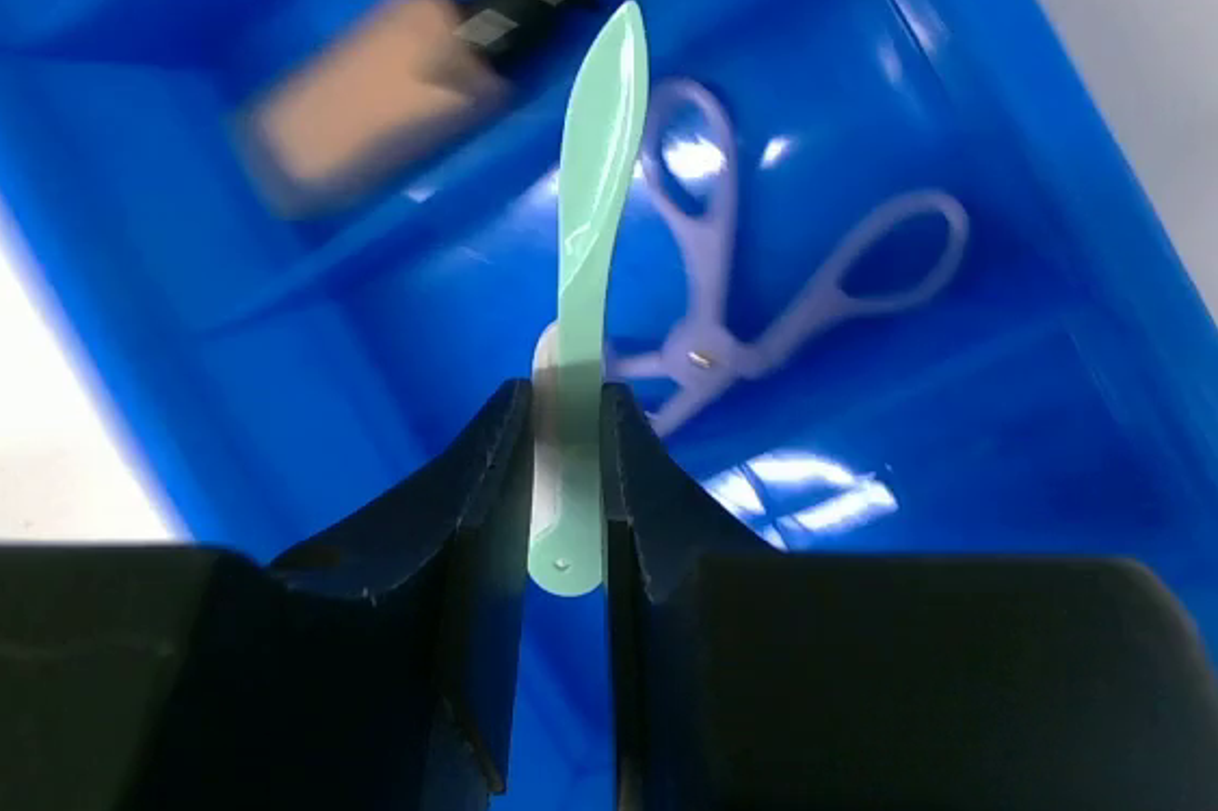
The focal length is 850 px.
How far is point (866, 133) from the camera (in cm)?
20.5
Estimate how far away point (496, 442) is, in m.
0.110
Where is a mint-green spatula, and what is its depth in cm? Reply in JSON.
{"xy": [609, 102], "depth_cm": 13.8}
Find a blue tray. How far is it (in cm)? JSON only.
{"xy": [295, 336], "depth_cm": 22.1}
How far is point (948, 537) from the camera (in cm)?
22.0
